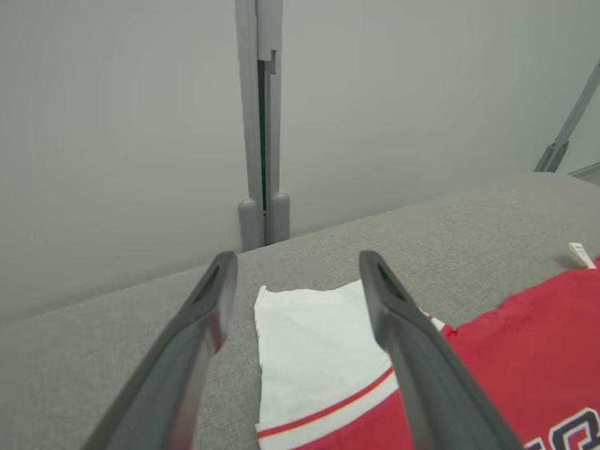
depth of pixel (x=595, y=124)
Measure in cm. 99 cm
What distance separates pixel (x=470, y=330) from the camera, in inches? 9 in
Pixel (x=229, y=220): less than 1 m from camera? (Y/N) Y
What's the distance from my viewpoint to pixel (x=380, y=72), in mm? 577 mm
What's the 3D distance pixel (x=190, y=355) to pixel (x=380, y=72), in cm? 62 cm
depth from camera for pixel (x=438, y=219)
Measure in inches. 15 in
